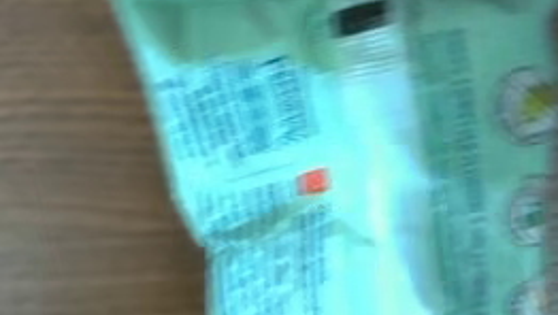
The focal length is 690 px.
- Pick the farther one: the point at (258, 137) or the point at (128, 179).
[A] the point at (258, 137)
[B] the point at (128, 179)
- [B] the point at (128, 179)
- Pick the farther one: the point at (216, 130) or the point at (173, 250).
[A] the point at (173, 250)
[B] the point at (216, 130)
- [A] the point at (173, 250)
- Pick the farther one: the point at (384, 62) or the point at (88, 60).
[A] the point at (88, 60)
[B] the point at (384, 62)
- [A] the point at (88, 60)
